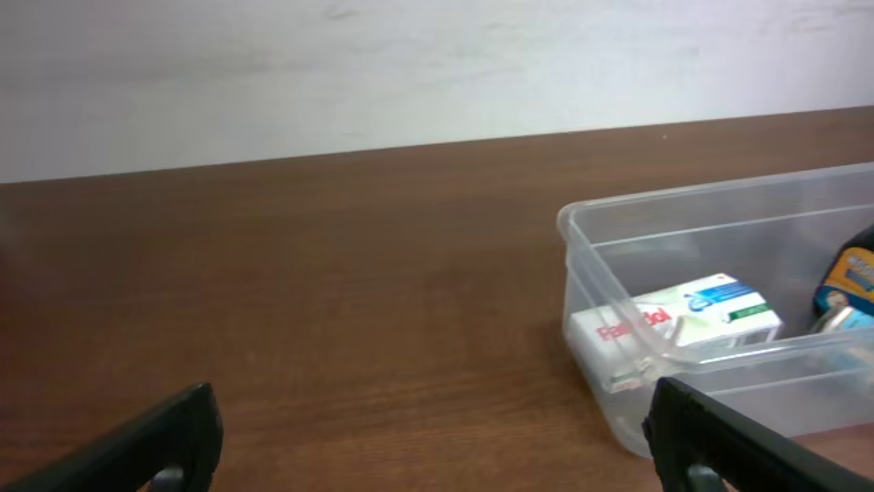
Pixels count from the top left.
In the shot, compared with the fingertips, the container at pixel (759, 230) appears higher.
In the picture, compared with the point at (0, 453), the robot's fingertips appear higher.
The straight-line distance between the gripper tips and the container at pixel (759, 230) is 32.8 centimetres.
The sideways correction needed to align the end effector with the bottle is 26.5 centimetres right.
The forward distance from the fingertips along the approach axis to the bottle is 17.5 centimetres.
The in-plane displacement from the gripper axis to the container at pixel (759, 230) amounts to 23.4 centimetres right and 5.7 centimetres down.
